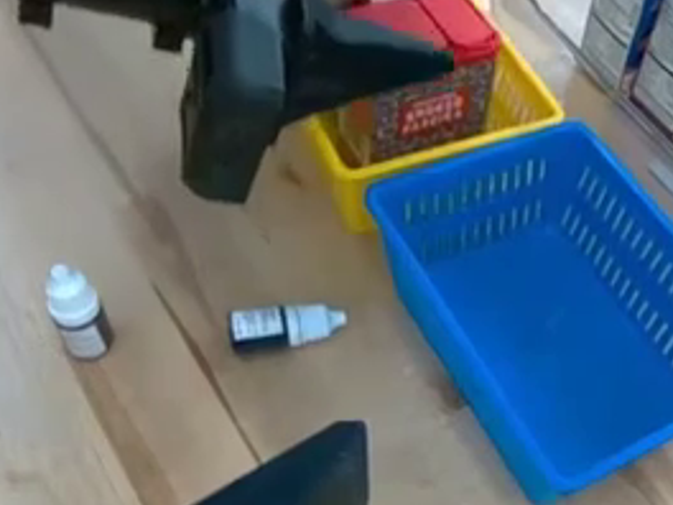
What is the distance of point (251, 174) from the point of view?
0.274 m

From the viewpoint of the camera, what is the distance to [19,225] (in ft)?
1.358

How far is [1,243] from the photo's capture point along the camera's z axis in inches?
16.04

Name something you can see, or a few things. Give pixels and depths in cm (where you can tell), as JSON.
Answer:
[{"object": "blue tray", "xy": [567, 314], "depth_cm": 37.3}, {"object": "red pack", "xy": [426, 98]}]

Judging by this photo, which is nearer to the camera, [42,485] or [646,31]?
[42,485]

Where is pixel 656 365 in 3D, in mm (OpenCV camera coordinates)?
(143, 50, 352)

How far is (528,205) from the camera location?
0.394 meters

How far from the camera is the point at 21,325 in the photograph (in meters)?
0.379

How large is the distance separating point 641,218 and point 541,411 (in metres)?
0.096

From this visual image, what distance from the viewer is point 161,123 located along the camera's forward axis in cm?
45.7

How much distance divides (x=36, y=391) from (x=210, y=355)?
6.7 cm

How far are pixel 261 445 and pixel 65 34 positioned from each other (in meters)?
0.277

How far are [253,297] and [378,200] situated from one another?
79mm

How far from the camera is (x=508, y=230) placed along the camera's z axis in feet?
1.311

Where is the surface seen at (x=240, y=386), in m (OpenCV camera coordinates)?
(-0.038, 0.056, 0.356)

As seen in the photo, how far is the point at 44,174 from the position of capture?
434 millimetres

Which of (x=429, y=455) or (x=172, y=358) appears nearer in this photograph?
(x=429, y=455)

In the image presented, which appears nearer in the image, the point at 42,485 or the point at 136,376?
the point at 42,485
